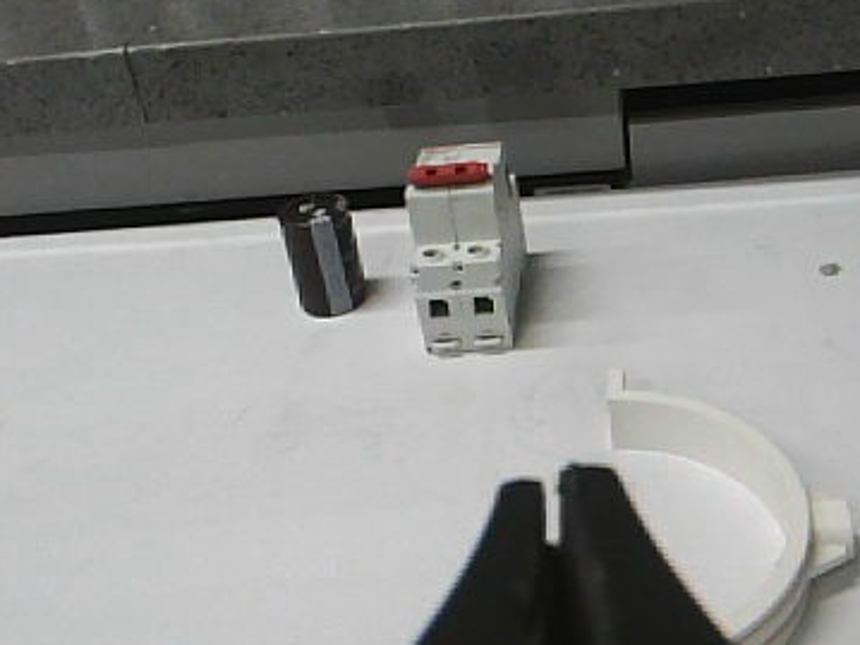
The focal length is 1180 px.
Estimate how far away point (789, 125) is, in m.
0.567
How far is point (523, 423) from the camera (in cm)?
42.7
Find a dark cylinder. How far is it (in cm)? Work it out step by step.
Location: (317, 221)
Endpoints: (309, 198), (338, 312)
Apparent size = √((338 - 309)² + (312 - 198)²) = 118 px
True size ≈ 5.0 cm
Depth = focal length · true size / apparent size = 1180 · 5.0 / 118 = 50.0 cm
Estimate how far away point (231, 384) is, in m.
0.470
